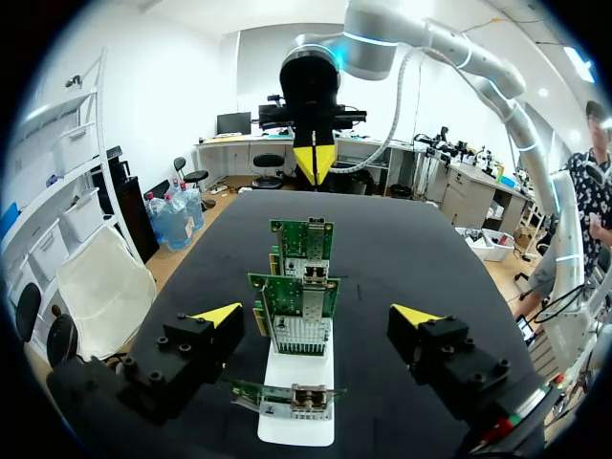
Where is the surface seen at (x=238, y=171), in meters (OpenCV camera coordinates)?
(-1.275, -1.034, 3.069)

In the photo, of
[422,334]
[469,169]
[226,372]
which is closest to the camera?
[422,334]

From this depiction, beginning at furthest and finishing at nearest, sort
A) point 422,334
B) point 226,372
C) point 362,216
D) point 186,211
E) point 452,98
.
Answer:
point 452,98, point 186,211, point 362,216, point 226,372, point 422,334

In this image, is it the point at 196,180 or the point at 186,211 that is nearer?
the point at 186,211

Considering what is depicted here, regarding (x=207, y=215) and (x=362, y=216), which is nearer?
(x=362, y=216)

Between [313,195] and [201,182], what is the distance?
2.557 metres

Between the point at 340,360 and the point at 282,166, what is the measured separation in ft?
9.590

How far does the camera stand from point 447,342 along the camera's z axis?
0.060 meters

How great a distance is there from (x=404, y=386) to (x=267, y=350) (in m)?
0.182

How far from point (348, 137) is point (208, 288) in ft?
7.912

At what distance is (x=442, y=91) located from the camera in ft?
6.446

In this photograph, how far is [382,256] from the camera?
1.284 ft

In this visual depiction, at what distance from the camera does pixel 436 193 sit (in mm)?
2012

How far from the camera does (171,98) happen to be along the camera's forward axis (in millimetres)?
1484

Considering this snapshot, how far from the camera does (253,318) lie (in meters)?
0.263

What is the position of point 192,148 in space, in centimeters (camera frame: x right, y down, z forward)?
(-165.4, -114.8, 217.4)

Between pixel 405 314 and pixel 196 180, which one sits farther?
pixel 196 180

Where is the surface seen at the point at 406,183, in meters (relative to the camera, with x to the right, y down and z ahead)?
(1.296, -0.716, 2.577)

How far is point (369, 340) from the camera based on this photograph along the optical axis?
0.786 ft

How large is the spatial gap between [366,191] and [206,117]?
257.4cm

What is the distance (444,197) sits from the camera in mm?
1824

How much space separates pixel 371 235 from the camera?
1.491 ft

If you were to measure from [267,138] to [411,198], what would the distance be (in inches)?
79.76
